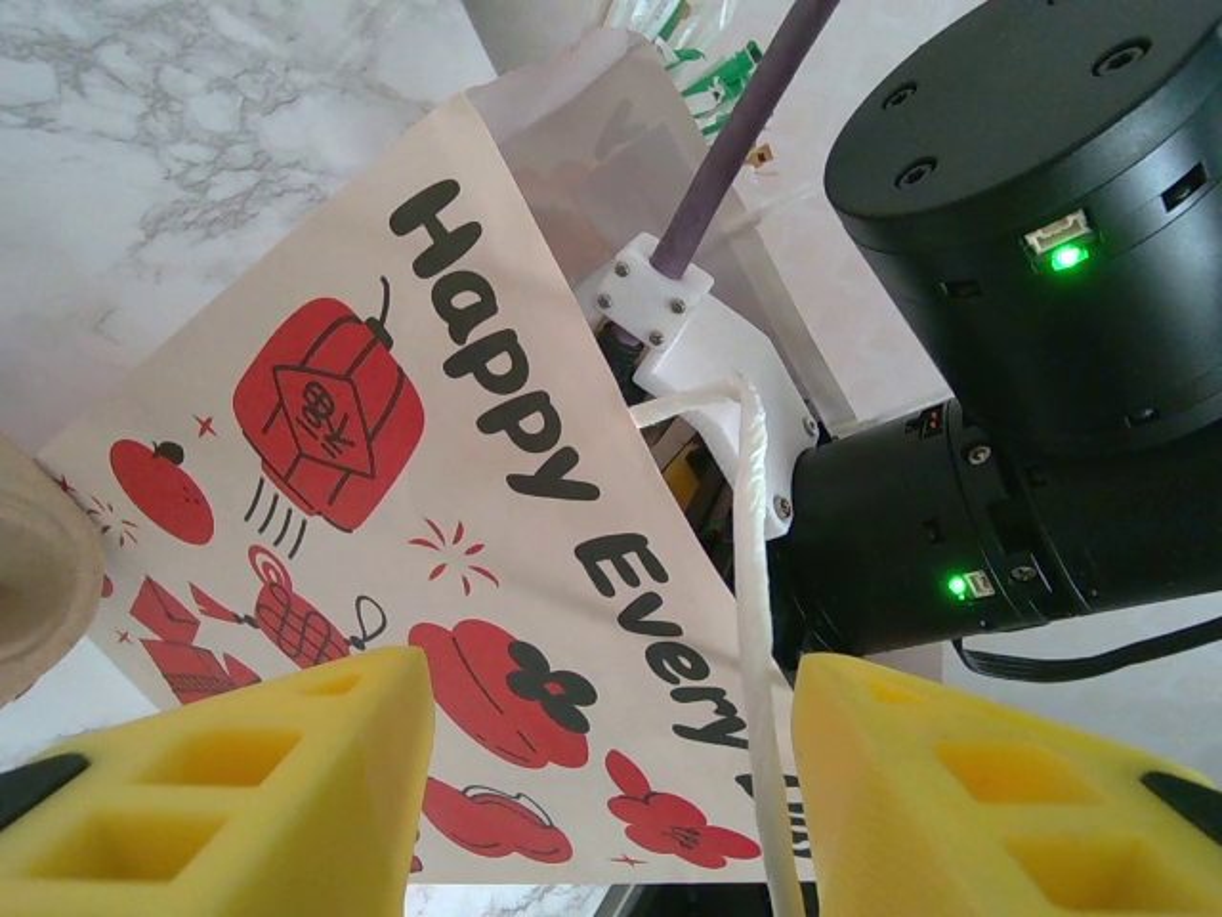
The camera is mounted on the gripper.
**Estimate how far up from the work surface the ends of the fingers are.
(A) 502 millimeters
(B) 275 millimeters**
(B)

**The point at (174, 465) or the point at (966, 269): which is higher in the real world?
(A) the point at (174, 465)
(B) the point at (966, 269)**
(B)

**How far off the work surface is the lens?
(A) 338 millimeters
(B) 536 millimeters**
(A)

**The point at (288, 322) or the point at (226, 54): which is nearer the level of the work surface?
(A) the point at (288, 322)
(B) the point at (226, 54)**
(B)

